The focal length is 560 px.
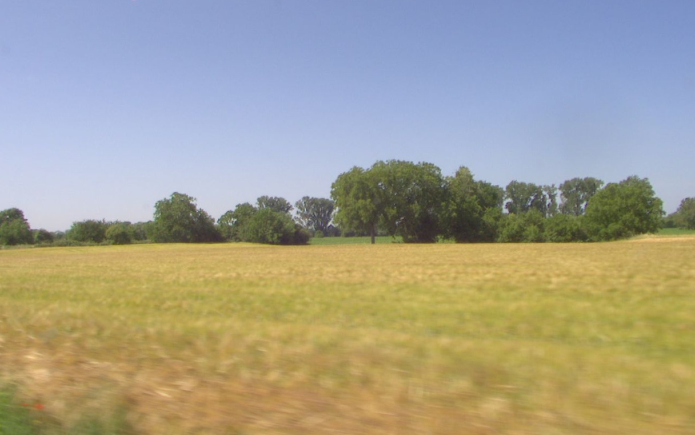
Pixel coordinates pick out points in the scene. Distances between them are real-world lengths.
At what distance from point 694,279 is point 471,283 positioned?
6.17 meters

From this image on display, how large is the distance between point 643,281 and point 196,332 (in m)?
12.2

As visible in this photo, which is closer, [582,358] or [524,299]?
[582,358]

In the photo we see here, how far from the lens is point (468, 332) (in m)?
9.29

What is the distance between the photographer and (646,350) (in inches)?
311

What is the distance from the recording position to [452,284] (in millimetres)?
15106

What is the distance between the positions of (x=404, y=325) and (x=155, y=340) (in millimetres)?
4443

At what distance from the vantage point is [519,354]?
6643mm

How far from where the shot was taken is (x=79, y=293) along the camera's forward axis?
15.0 m

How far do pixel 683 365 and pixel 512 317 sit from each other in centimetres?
377

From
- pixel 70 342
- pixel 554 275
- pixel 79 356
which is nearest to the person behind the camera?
pixel 79 356

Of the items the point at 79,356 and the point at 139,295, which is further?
the point at 139,295

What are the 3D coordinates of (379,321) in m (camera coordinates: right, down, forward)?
(0.59, 1.84, 10.22)

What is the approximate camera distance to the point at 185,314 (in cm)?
1132

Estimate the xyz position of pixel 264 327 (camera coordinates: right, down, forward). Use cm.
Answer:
(-140, 178, 935)

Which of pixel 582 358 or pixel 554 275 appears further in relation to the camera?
pixel 554 275

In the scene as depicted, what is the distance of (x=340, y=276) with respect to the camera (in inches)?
736

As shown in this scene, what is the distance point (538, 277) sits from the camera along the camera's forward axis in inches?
667

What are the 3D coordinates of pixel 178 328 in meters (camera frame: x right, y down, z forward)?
(-2.70, 1.70, 8.76)

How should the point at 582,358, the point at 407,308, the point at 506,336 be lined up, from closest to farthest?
the point at 582,358 < the point at 506,336 < the point at 407,308

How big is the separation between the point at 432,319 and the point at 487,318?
96cm

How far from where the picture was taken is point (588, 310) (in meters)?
10.8

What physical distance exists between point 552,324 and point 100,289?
41.3 ft
